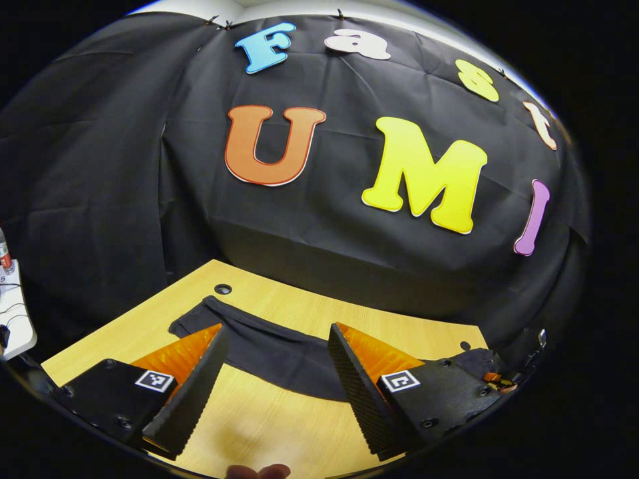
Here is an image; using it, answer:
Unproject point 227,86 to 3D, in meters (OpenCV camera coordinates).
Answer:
(-0.290, -0.630, 0.520)

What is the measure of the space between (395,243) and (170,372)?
582 mm

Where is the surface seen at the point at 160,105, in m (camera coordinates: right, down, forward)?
(-0.563, -0.595, 0.473)

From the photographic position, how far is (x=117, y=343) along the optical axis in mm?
234

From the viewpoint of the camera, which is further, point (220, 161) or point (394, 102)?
point (220, 161)

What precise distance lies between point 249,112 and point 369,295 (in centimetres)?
76.8

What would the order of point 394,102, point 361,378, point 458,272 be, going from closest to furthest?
1. point 361,378
2. point 394,102
3. point 458,272

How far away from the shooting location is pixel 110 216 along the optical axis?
1.557 feet

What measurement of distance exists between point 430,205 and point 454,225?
104 mm

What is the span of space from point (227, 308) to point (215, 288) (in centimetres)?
11.3

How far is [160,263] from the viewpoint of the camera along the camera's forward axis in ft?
2.293

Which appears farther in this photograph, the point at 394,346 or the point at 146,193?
the point at 146,193

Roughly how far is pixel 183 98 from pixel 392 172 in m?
0.796

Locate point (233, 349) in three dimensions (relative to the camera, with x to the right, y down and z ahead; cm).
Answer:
(-16.9, 26.2, 36.0)

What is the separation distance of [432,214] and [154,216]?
0.950 meters

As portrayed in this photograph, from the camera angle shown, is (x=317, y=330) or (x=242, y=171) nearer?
(x=317, y=330)

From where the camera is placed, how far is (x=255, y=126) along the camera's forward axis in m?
0.553

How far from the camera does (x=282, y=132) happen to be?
54.6cm

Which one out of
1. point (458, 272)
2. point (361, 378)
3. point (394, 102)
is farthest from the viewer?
point (458, 272)

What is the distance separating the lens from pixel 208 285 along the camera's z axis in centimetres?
56.3

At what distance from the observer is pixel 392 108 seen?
46.2 centimetres

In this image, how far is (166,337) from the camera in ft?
1.055

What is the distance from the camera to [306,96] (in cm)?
50.4
